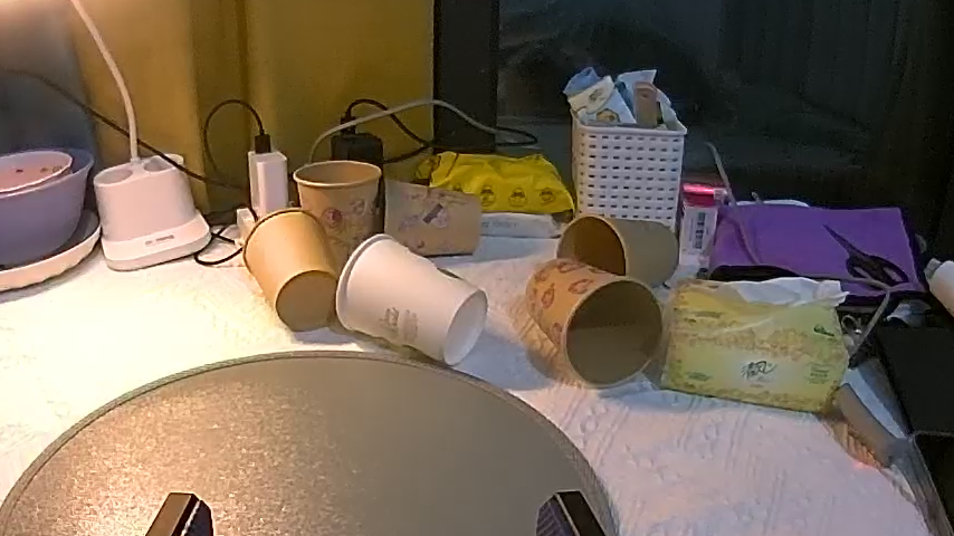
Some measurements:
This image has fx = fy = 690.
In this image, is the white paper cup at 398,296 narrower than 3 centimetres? No
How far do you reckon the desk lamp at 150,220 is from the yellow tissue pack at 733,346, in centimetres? 51 centimetres
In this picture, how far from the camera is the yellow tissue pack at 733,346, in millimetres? 382 millimetres
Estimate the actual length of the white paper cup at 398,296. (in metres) 0.10 metres
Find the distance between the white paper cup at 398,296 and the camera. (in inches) 17 inches
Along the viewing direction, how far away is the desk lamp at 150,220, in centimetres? 63 centimetres
